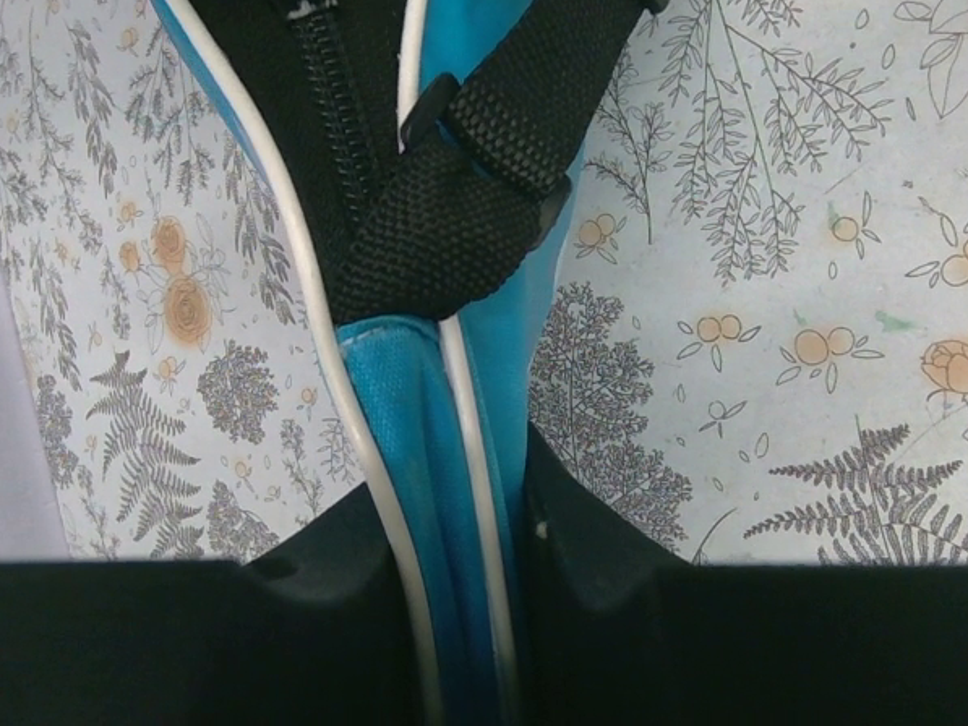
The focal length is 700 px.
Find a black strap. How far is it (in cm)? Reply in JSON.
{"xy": [449, 230], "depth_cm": 8.8}
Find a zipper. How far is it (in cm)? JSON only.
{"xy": [297, 4], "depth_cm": 9.3}
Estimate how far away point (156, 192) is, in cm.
40.6
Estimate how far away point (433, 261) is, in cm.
8.7
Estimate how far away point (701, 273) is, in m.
0.27
